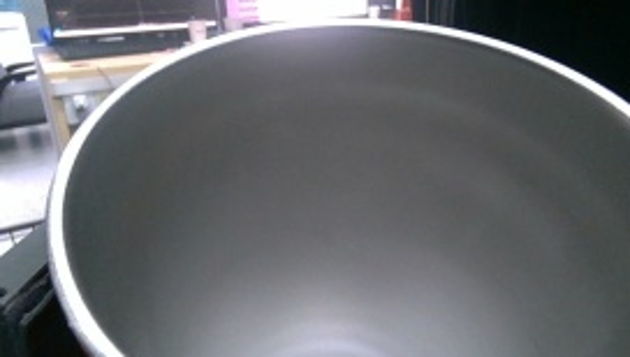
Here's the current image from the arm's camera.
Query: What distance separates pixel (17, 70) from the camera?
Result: 3.117 m
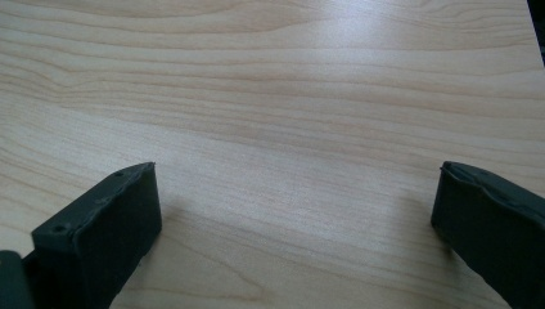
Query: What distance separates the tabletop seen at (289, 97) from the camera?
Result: 0.121 m
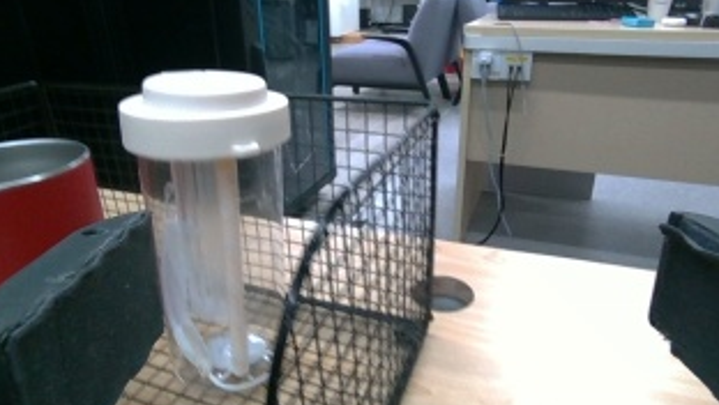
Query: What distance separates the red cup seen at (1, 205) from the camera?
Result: 0.242 m
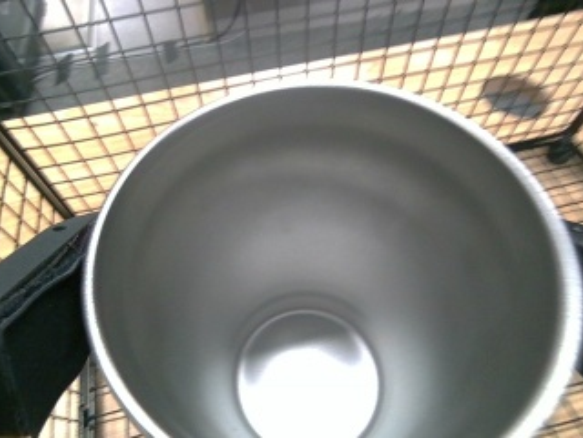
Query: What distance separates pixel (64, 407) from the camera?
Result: 0.186 m
